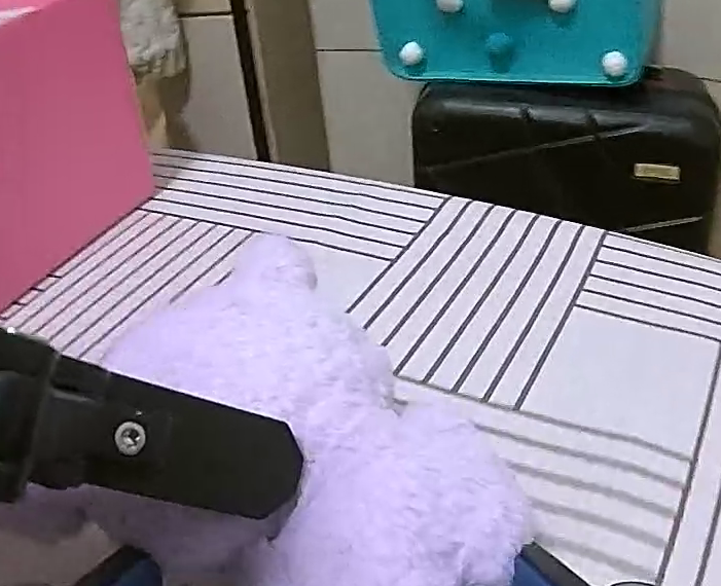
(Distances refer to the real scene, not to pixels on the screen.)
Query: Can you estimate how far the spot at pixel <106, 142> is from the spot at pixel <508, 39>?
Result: 58 centimetres
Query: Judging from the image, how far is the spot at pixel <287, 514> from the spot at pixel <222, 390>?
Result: 3 centimetres
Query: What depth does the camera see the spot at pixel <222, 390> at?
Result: 14 centimetres
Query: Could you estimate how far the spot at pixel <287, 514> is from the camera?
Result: 13 centimetres
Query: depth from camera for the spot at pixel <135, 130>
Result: 34 centimetres
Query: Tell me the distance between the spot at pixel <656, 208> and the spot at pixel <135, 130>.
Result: 62 centimetres
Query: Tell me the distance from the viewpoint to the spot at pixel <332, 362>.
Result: 15 centimetres
